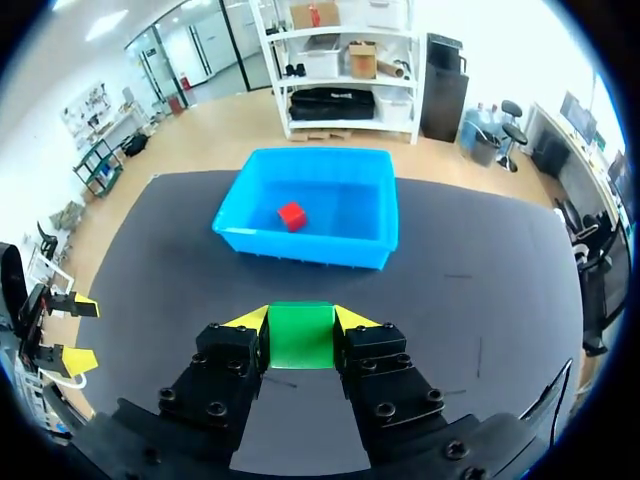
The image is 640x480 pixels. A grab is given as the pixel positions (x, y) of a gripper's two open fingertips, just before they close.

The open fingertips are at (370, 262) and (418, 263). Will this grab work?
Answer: No

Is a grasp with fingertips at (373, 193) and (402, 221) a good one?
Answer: No

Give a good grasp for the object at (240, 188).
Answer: [[366, 206], [408, 206]]

